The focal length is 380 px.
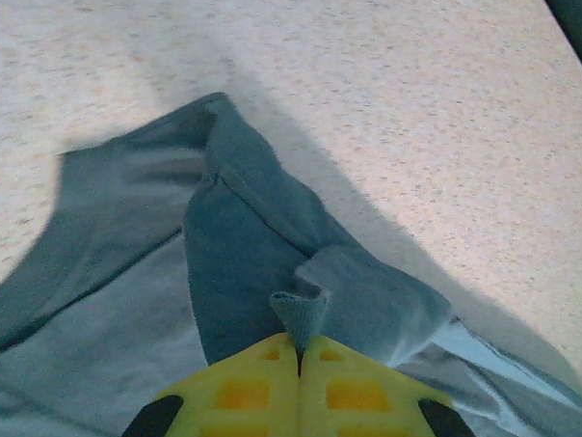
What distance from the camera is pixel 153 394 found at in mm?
247

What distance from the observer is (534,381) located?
1.286 ft

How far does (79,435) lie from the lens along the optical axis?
0.230 metres

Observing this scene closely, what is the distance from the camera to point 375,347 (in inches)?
8.99

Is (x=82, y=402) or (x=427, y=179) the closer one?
(x=82, y=402)

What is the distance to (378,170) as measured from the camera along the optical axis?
0.322 m

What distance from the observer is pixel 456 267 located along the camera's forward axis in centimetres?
36.3

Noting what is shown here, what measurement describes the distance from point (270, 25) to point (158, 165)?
135 mm

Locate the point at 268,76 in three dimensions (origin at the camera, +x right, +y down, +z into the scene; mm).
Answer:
(-17, -106, 280)

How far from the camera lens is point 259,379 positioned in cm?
7.0

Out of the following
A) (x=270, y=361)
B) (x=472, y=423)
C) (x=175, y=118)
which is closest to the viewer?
(x=270, y=361)

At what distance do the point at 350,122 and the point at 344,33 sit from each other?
7.3cm

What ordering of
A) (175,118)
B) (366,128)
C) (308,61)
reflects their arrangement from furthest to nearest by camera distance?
(366,128) > (308,61) > (175,118)

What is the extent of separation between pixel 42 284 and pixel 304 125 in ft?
0.674

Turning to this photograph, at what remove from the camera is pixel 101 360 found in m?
0.236

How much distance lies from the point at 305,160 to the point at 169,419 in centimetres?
25.0

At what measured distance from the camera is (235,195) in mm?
241

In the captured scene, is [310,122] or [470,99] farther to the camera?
[470,99]

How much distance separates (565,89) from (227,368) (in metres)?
0.522

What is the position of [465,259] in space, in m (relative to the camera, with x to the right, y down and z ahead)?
(0.174, 0.040, 0.369)

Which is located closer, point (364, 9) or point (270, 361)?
point (270, 361)

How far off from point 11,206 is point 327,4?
0.266 m

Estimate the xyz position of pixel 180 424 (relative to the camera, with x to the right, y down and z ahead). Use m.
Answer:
(-0.017, 0.031, 0.056)
